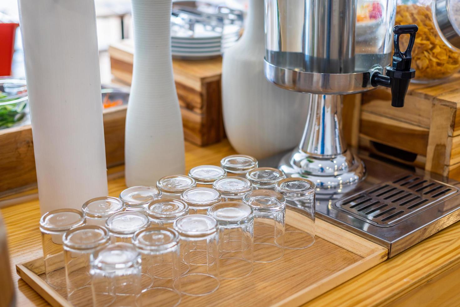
how long is the thing, the upside-down drinking glass located at (54, 242)
(A) 0.11 metres
(B) 0.07 metres

A

Please, the length of the clear glass tumbler located at (198, 254)?
(A) 0.12 metres
(B) 0.03 metres
(C) 0.21 metres
(D) 0.06 metres

A

Report the depth value at the dispenser tap handle located at (398, 66).
(A) 1.89 metres
(B) 0.80 metres
(C) 1.23 metres

C

I'd like the real length of the dispenser tap handle located at (398, 66), please.
(A) 0.27 metres
(B) 0.13 metres

B

In three-dimensional space, how far apart are the clear glass tumbler located at (198, 254) and the upside-down drinking glass located at (54, 242)?
(A) 0.10 metres
(B) 0.22 metres

B

